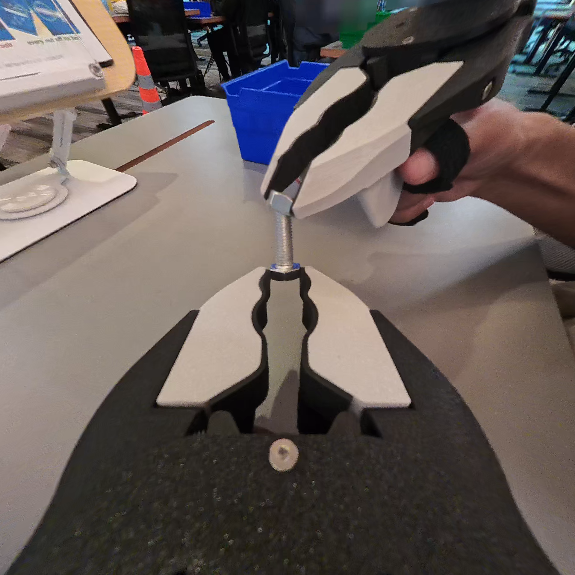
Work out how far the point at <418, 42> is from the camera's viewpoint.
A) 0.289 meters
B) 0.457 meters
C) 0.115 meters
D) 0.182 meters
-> C
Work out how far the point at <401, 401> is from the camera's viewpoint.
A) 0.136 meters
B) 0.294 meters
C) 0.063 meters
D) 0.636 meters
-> C
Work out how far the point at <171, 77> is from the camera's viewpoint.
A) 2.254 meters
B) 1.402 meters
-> A
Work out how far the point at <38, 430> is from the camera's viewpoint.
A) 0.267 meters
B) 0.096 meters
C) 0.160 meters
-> C
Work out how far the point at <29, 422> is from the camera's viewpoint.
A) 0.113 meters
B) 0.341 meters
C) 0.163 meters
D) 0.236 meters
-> C
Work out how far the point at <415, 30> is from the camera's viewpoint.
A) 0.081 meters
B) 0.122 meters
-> B
